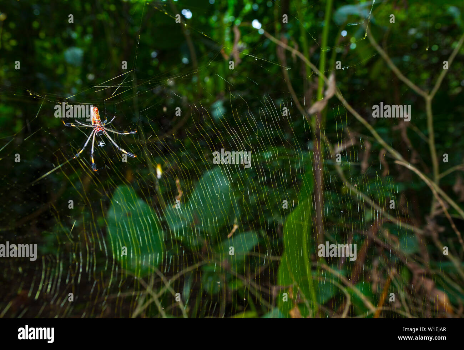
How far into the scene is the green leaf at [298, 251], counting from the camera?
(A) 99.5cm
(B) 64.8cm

B

